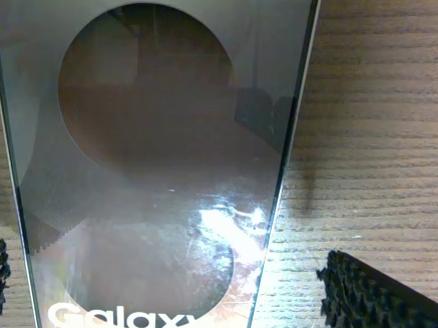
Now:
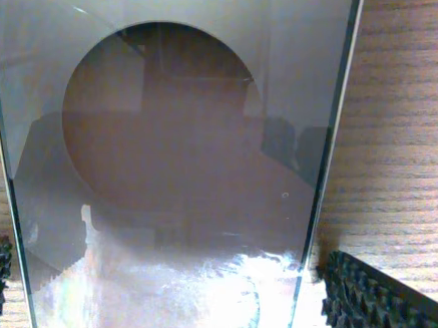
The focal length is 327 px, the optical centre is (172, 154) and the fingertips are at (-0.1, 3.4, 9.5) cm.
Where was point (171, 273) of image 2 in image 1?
[155, 231]
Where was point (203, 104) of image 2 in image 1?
[186, 78]
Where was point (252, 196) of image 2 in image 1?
[226, 162]
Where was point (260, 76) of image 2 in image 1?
[234, 53]
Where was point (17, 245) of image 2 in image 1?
[17, 208]
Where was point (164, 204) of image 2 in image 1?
[150, 169]
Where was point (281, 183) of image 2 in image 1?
[252, 149]
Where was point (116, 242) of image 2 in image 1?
[107, 204]
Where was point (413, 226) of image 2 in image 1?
[369, 192]
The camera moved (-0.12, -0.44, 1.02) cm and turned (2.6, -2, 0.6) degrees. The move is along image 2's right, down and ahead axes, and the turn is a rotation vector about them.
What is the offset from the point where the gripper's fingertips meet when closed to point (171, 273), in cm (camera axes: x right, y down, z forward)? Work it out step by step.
Match in image 1: (155, 231)
Lens distortion: small
Without the rotation = (155, 231) rotated by (-2.6, 2, -0.6) degrees = (167, 247)
Parallax in y = 247 - 273 = -26 px
Pixels from centre = 247 - 154 = 93 px
Depth = (focal length · move down - pixels from centre · move ahead) / parallax = (327 · (-0.44) - 93 · 1.02) / (-26) = (-143.88 - 94.86) / (-26) = -238.74 / (-26) = 9.2 cm
Right of the camera = (x - centre x) · depth / focal length = (171 - 172) · 9.2 / 327 = 0.0 cm
Down from the camera = (y - centre y) · depth / focal length = (273 - 154) · 9.2 / 327 = 3.3 cm
Offset = (right, down, depth) - fingertips = (0.0, 3.3, 9.2) - (-0.1, 3.4, 9.5) = (0.1, -0.1, -0.3) cm
If I closed now, would that point be between the fingertips? yes
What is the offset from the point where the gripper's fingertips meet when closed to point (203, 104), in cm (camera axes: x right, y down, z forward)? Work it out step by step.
Match in image 1: (186, 78)
Lens distortion: small
Without the rotation = (186, 78) rotated by (-2.6, 2, -0.6) degrees = (197, 93)
Parallax in y = 93 - 104 = -11 px
Pixels from centre = 93 - 154 = -61 px
Depth = (focal length · move down - pixels from centre · move ahead) / parallax = (327 · (-0.44) - (-61) · 1.02) / (-11) = (-143.88 - (-62.22)) / (-11) = -81.66 / (-11) = 7.4 cm
Right of the camera = (x - centre x) · depth / focal length = (203 - 172) · 7.4 / 327 = 0.7 cm
Down from the camera = (y - centre y) · depth / focal length = (104 - 154) · 7.4 / 327 = -1.1 cm
Offset = (right, down, depth) - fingertips = (0.7, -1.1, 7.4) - (-0.1, 3.4, 9.5) = (0.8, -4.5, -2.1) cm
If I closed now, would that point be between the fingertips? no
